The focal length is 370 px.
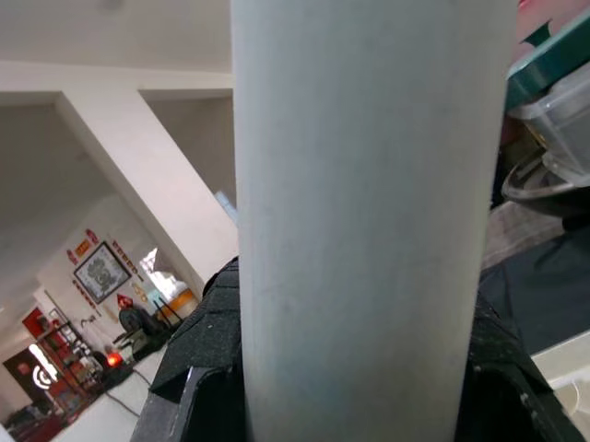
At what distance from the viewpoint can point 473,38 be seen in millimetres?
48

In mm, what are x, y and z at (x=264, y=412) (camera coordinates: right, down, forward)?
(-5, 30, 57)

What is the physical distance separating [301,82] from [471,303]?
0.043 metres

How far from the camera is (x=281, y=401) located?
2.16 inches

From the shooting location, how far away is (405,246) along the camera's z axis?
5.2 centimetres

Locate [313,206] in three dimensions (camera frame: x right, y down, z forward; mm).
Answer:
(2, -1, 51)

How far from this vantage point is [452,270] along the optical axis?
2.16 inches

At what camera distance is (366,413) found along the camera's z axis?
5.4 centimetres

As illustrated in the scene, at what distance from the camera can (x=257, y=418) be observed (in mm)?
58

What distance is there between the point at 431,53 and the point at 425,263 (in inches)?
1.11

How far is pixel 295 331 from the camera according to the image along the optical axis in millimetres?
53

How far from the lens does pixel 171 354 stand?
0.204 ft

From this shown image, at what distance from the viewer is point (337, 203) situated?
0.166 feet

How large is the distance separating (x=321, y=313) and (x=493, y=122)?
0.120ft

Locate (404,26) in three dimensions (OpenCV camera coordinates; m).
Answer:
(0.013, -0.023, 0.045)

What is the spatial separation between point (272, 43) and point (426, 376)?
53 millimetres
